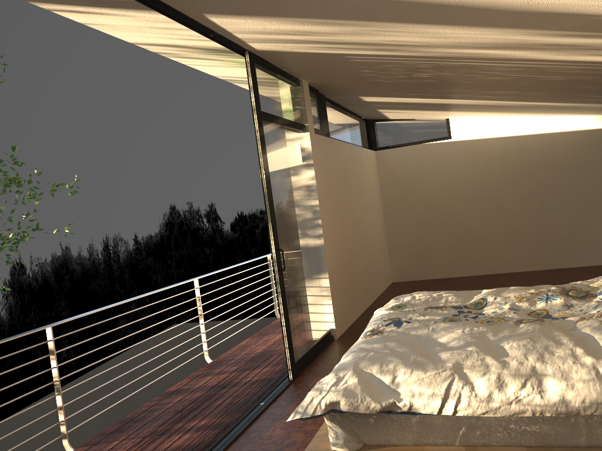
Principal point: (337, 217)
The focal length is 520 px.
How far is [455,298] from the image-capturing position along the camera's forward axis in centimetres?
327

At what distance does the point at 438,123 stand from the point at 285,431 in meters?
5.49

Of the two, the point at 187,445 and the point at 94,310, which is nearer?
the point at 187,445

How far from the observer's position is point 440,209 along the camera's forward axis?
24.6ft

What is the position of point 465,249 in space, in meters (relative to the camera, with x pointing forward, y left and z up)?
(7.45, -1.84, -0.46)

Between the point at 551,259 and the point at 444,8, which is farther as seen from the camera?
the point at 551,259

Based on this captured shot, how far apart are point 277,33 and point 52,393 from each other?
105ft

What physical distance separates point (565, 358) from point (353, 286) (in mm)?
3787

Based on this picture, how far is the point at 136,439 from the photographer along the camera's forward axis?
317 centimetres

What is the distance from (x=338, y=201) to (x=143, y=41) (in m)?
2.53

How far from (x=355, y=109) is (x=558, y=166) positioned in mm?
2865

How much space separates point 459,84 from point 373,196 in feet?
8.30

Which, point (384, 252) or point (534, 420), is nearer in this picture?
point (534, 420)

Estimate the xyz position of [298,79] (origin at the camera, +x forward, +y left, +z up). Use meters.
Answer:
(4.83, 0.36, 1.29)

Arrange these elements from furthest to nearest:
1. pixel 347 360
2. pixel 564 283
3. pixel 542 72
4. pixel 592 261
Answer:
pixel 592 261 > pixel 564 283 > pixel 542 72 > pixel 347 360

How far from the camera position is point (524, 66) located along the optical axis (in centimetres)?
415

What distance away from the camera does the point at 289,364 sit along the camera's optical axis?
12.8 feet

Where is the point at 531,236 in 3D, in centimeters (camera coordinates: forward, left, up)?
(719, -269, -26)

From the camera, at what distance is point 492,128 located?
724 centimetres

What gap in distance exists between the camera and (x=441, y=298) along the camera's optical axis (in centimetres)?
330

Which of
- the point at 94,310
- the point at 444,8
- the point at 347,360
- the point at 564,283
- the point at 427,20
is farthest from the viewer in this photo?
the point at 564,283

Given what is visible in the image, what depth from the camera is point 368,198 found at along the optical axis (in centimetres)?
694

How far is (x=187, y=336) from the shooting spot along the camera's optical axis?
120ft
